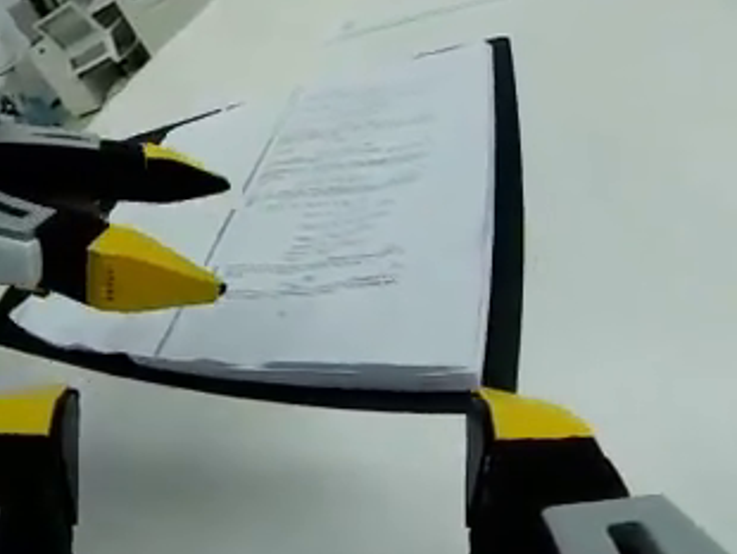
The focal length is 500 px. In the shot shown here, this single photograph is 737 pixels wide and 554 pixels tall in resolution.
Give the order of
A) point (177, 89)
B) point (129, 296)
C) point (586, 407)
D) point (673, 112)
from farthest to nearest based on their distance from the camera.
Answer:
1. point (177, 89)
2. point (673, 112)
3. point (586, 407)
4. point (129, 296)

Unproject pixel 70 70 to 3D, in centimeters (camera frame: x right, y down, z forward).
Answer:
(-204.8, -140.0, 281.8)

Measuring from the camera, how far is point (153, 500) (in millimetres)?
223

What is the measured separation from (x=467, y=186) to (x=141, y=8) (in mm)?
2912

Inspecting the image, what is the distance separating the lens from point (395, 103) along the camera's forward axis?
0.367m

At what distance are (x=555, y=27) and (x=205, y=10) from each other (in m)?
0.854

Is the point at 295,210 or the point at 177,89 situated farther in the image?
the point at 177,89

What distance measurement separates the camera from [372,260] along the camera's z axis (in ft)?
0.885

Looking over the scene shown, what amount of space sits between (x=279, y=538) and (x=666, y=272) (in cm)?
20.6

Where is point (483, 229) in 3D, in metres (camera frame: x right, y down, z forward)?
(0.060, -0.023, 0.256)

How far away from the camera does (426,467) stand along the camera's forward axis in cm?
19.8

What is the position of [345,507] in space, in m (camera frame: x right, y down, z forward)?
(-0.005, 0.097, 0.197)

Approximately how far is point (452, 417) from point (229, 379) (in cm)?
12.4

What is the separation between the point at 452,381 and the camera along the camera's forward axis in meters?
0.212

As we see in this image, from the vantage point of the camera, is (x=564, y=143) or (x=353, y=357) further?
(x=564, y=143)

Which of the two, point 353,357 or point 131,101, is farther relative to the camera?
point 131,101

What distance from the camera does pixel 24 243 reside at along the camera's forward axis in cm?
13.8

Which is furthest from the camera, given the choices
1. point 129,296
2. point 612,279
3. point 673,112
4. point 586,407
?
point 673,112

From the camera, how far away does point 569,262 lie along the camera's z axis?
0.234m

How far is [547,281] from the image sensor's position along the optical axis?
9.17 inches

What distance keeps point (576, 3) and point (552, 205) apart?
255mm

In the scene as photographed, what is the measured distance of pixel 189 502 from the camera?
218 millimetres

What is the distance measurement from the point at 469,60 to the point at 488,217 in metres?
0.178
